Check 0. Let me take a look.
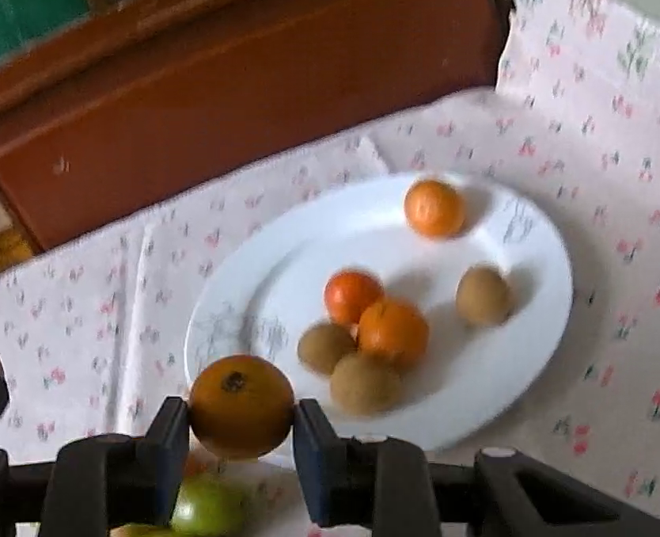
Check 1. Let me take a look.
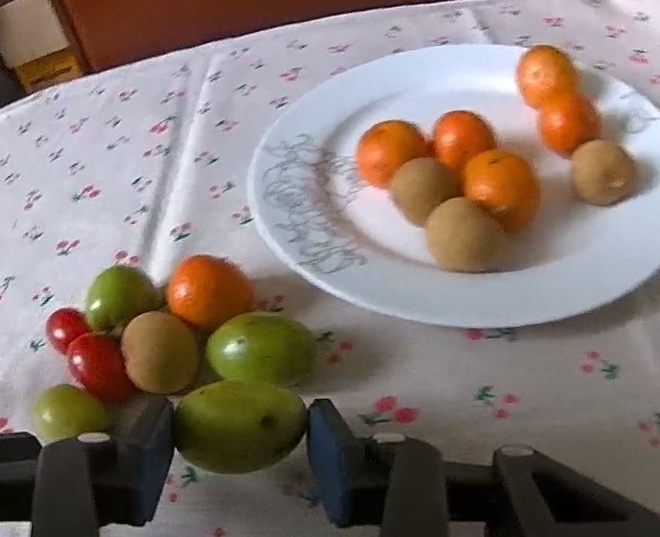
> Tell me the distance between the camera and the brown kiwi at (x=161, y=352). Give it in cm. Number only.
19.9
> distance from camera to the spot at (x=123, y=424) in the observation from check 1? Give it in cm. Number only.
19.9
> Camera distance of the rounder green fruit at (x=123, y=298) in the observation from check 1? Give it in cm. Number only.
21.6
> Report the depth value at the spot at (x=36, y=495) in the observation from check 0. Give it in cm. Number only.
7.9
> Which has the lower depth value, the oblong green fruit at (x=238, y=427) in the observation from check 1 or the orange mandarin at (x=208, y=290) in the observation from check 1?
oblong green fruit
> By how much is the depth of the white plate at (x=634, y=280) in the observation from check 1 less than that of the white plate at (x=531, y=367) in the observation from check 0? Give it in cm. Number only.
4.7
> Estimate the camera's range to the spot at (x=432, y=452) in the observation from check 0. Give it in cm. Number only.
23.7
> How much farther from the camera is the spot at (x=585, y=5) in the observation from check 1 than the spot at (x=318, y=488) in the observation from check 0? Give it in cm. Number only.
26.8
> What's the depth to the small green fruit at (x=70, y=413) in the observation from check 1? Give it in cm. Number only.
18.6
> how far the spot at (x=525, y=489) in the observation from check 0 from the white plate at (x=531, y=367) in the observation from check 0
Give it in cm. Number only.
16.7
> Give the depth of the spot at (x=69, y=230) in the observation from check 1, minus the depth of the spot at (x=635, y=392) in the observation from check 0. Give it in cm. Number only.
7.0
